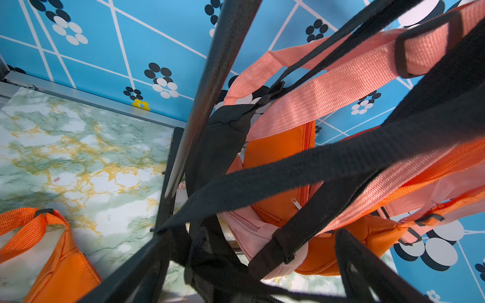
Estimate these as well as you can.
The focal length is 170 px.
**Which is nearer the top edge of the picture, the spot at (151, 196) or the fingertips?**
The spot at (151, 196) is closer to the top edge than the fingertips.

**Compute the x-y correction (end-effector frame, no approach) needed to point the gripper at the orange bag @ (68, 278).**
Translate 9.5 inches left and 6.5 inches down.

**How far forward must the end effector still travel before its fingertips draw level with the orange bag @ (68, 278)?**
2.5 inches more.

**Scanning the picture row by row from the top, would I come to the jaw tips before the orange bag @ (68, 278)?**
Yes.

